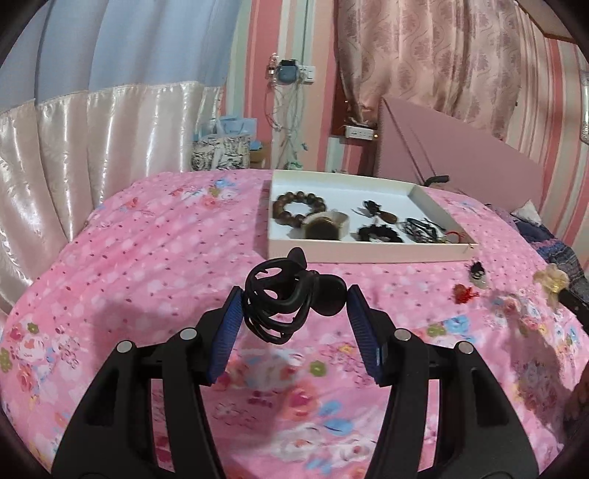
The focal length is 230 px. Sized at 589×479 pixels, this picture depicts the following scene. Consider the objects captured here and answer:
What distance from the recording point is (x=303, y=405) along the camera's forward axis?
0.132 metres

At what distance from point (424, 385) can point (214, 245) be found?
0.274 metres

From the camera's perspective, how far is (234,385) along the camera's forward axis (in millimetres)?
141

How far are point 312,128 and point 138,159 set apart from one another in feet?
2.791

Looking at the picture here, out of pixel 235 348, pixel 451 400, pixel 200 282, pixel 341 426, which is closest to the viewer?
pixel 451 400

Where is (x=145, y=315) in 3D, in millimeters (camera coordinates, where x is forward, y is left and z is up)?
(177, 144, -78)

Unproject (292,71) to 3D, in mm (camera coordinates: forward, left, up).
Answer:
(875, 9, 773)

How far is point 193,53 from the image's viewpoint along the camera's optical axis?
426 mm

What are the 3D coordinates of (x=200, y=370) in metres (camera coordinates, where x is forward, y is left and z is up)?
(0.058, 0.029, -0.042)

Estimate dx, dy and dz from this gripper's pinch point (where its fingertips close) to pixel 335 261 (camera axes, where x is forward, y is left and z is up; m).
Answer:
(0.144, -0.050, 0.002)

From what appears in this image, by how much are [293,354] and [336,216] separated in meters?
0.202

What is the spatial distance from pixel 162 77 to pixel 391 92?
41.22 inches

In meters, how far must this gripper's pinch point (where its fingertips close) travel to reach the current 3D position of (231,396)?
0.096

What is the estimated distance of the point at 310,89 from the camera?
949 millimetres

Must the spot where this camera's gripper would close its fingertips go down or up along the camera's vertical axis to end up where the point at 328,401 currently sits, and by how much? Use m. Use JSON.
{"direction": "down", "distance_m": 0.089}

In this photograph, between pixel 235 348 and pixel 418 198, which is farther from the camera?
pixel 418 198

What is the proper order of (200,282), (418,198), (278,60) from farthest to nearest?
(278,60)
(418,198)
(200,282)

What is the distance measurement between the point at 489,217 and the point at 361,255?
19.67 inches

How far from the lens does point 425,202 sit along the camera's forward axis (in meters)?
0.428

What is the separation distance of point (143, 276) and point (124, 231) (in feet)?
0.364

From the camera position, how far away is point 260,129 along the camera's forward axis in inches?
41.62

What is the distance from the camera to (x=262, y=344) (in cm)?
17.6

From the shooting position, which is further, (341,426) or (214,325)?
(341,426)

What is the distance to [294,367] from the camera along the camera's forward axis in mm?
160

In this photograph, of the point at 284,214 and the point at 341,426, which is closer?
the point at 341,426

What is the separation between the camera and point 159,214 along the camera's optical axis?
12.41 inches

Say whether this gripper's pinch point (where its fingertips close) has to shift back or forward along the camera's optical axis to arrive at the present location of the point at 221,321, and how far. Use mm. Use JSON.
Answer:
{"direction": "back", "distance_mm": 50}
